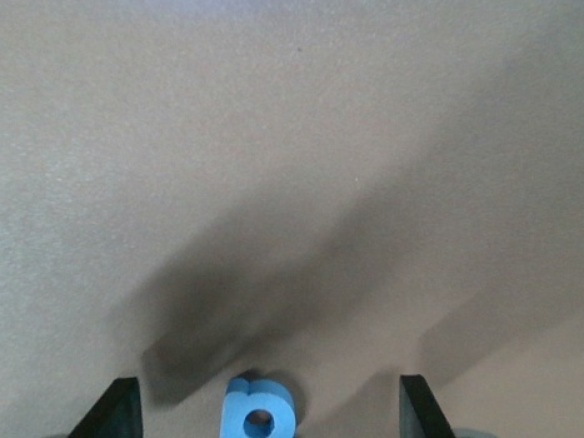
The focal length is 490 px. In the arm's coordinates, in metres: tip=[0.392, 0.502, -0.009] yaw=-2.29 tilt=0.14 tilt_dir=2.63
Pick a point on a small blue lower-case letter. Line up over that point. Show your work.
Small blue lower-case letter: pixel (256, 424)
Going straight down, the gripper lands at: (271, 387)
Gap right in the image ≈ -0.005 m
Gap up in the image ≈ -0.008 m
Image right, in the arm's axes = (cos(yaw), sin(yaw)) = (cos(-2.29), sin(-2.29)) = (-0.659, -0.752)
Image up, in the arm's axes = (-sin(yaw), cos(yaw)) = (0.752, -0.659)
Move = gap right × image right + gap up × image up = -0.005 × (-0.659, -0.752) + (-0.008) × (0.752, -0.659) = (-0.003, 0.009) m
New position = tip + move = (0.392, 0.502) + (-0.003, 0.009) = (0.389, 0.511) m
Length of the move = √((-0.003)² + 0.009²) = 0.009 m
Lined up before the move (within 0.02 m)? 0.009 < 0.02, so yes
